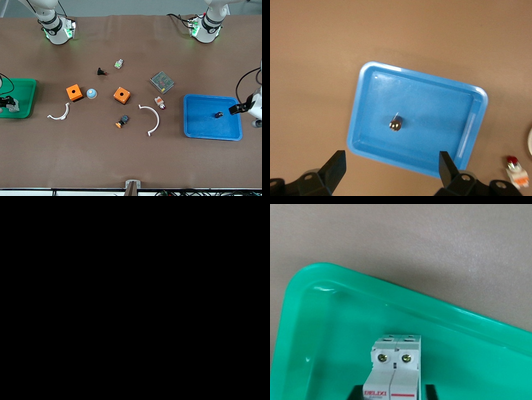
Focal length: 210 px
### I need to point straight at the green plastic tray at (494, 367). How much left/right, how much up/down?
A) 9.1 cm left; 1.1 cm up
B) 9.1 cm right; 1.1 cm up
B

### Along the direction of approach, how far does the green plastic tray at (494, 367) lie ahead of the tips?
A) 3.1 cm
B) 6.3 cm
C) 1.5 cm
A

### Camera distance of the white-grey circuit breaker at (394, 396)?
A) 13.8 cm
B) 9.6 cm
A

